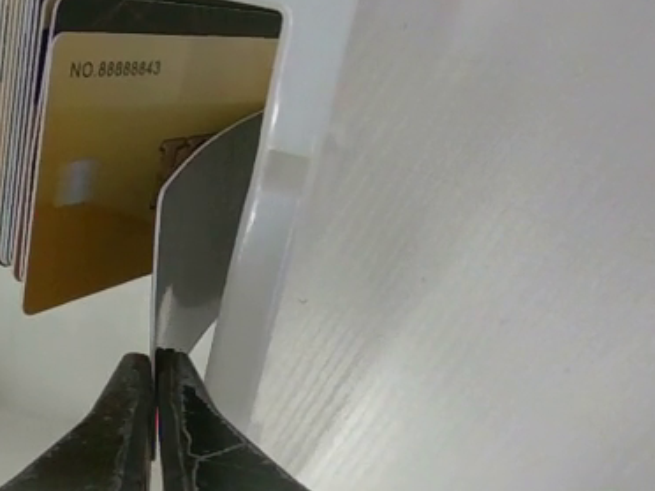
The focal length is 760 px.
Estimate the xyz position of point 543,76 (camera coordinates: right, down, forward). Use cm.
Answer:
(4.9, -4.0, 19.8)

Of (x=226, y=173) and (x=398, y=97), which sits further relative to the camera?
(x=398, y=97)

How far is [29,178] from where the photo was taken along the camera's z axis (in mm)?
127

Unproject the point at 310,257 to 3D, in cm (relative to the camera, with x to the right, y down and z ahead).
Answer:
(-0.5, 0.4, 21.4)

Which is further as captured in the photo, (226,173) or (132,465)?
(226,173)

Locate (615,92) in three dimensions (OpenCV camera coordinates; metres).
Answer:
(0.065, -0.036, 0.198)

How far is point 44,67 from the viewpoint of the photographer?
12.0cm

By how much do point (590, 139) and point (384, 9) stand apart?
0.059 metres

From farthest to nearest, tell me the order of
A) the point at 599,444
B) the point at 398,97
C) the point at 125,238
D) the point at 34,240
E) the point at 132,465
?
the point at 599,444, the point at 398,97, the point at 125,238, the point at 34,240, the point at 132,465

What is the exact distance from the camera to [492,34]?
0.195m

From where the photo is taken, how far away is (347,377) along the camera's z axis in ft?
0.741

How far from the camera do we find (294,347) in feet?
0.733

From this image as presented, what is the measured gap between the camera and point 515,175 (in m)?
0.205

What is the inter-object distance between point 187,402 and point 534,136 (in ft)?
0.412

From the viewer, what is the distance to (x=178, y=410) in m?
0.106

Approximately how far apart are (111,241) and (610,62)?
0.124 m

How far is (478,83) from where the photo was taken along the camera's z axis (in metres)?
0.199

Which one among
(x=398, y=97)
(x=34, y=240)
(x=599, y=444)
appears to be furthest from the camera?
(x=599, y=444)

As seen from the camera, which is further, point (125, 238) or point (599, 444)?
point (599, 444)

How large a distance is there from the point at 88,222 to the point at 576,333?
0.450 feet

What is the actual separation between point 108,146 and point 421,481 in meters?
0.149

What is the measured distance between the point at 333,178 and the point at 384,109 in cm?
2.2

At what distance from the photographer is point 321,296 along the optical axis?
8.59 inches
